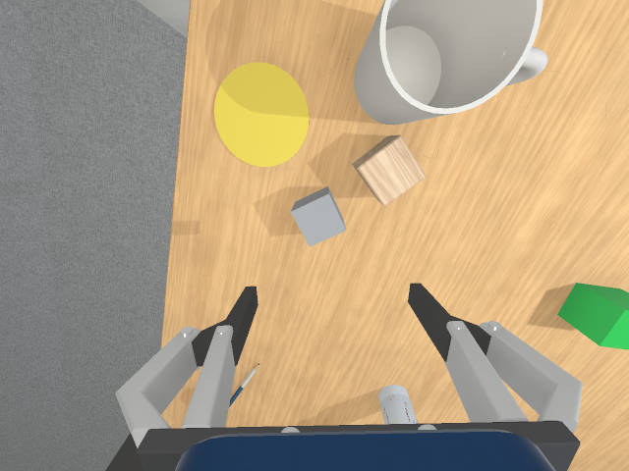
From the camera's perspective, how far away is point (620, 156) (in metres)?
0.260

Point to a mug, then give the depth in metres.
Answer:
(445, 56), 0.221 metres

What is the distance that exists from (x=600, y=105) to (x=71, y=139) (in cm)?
137.5

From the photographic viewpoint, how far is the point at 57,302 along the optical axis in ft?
3.900

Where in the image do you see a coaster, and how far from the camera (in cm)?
(261,114), 25.1 cm

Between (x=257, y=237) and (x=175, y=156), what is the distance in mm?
829

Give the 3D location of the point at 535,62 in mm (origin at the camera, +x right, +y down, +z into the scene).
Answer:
(134, -105, 152)

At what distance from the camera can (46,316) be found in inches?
48.03

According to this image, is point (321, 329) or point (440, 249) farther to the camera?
point (321, 329)

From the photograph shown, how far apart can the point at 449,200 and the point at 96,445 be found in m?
2.432

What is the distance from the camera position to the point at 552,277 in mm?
312

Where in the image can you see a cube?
[318, 217]

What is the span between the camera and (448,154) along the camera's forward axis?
26.4 cm

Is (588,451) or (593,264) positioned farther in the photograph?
(588,451)

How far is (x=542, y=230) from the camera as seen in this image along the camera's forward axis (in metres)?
0.290

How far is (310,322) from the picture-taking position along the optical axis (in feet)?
1.138

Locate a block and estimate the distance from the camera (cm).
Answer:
[599,314], 28.5 cm

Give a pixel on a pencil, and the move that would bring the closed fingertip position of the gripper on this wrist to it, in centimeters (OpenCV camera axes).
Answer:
(244, 384), offset (-11.9, 19.5, 24.0)

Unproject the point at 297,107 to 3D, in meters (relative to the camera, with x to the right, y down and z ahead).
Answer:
(-0.017, -0.127, 0.248)

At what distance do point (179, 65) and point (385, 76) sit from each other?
37.93 inches

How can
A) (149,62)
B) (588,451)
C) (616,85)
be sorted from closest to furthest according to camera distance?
(616,85) < (588,451) < (149,62)

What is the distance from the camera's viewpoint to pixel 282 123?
0.831 feet
